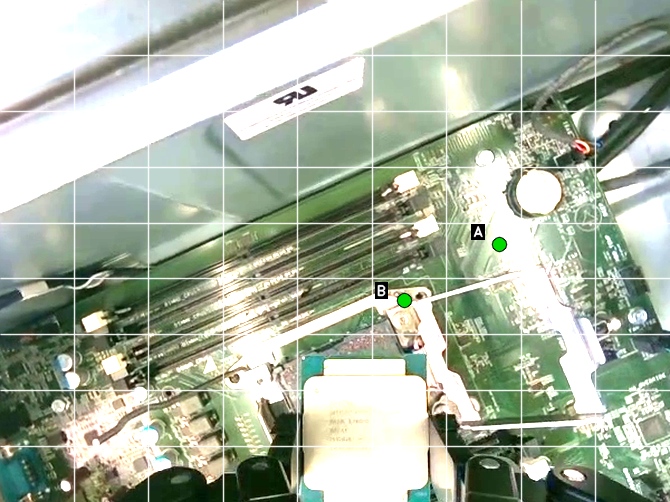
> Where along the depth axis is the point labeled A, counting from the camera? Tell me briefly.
Roughly 202 millimetres.
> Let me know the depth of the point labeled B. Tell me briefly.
Its depth is about 200 millimetres.
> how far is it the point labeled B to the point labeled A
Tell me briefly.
Approximately 51 millimetres.
